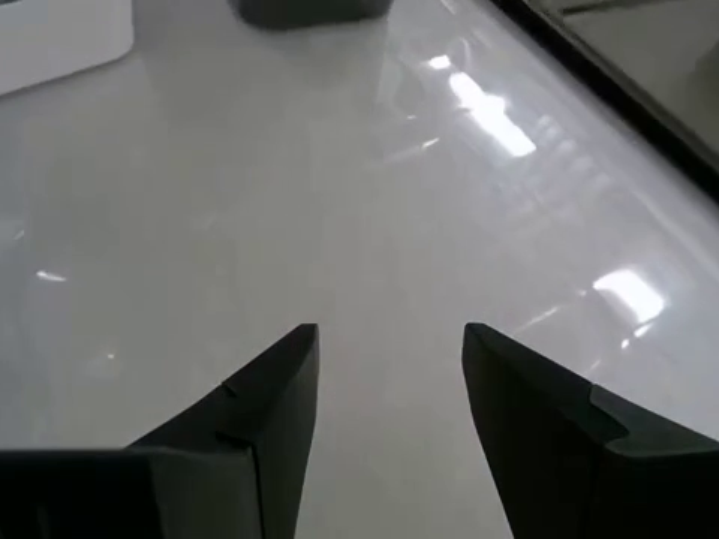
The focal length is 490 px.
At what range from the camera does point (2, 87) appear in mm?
262

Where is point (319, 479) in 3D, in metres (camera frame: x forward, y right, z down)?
(0.200, -0.016, 0.086)

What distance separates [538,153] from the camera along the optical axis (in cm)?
33.3

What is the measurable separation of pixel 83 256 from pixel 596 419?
23.3 cm

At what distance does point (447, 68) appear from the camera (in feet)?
1.196

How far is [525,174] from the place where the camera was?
0.320m

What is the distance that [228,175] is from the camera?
0.273m

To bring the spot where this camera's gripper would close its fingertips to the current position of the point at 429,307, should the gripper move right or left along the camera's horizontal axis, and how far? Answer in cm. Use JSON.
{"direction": "right", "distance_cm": 2.6}

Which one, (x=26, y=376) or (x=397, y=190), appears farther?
(x=397, y=190)

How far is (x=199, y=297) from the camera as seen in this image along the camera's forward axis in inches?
9.10

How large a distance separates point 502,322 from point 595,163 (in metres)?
0.158

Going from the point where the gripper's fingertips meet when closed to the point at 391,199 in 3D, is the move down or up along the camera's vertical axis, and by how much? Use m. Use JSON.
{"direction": "up", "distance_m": 0.059}

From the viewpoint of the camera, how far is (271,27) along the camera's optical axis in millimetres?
347

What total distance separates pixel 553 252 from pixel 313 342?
0.232 m

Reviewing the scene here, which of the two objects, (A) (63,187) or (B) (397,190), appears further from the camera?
(B) (397,190)

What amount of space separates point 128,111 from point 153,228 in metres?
0.087

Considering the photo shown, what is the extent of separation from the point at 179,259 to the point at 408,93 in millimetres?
198

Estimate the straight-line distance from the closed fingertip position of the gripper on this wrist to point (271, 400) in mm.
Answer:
47

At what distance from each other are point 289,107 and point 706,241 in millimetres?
286

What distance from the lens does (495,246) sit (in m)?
0.282

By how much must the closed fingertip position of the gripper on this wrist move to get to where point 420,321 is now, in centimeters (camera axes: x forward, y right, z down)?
(13.8, 2.1, 0.8)

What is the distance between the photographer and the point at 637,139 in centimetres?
36.2

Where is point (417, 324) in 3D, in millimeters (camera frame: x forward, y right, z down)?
(247, 29, 27)

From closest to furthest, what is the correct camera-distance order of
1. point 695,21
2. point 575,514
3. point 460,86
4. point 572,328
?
point 575,514 < point 572,328 < point 460,86 < point 695,21

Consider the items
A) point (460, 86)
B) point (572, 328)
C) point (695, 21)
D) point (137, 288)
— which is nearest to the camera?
point (137, 288)

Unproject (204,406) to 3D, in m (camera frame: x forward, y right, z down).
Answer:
(0.066, -0.021, 0.019)

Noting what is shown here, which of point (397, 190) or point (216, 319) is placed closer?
point (216, 319)
